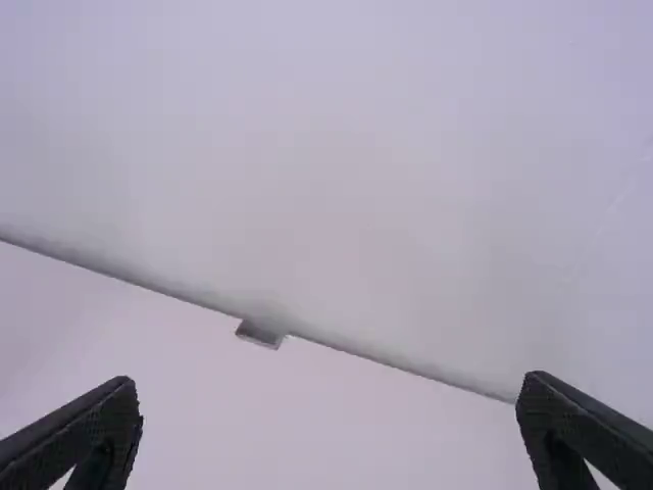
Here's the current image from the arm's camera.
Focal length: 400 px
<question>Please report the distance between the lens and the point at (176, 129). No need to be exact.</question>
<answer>45 centimetres.</answer>
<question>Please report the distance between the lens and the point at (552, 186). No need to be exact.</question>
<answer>35 centimetres.</answer>
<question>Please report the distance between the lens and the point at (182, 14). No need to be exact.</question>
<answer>37 centimetres.</answer>
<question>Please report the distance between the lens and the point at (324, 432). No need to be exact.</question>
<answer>45 centimetres.</answer>
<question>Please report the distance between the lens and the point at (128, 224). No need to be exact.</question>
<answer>56 centimetres.</answer>
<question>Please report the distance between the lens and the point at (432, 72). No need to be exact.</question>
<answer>33 centimetres.</answer>
